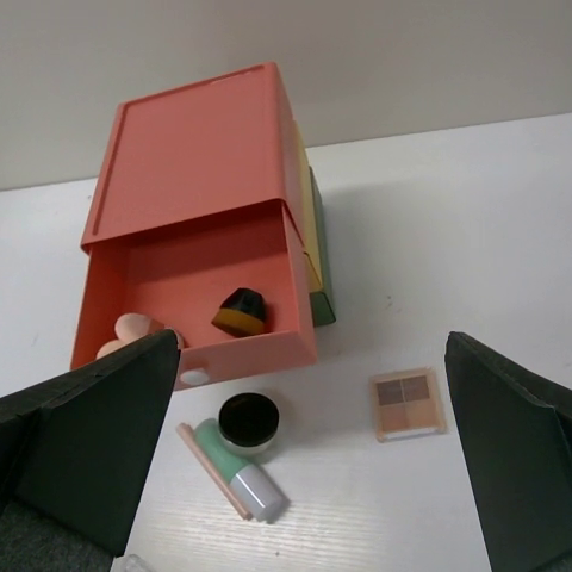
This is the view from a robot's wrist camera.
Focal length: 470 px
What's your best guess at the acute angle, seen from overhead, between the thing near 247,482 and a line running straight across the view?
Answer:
47 deg
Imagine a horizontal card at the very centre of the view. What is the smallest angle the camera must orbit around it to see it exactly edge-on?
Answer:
53 deg
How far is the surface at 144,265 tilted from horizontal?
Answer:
17 deg
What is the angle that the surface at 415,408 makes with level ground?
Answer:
0 deg
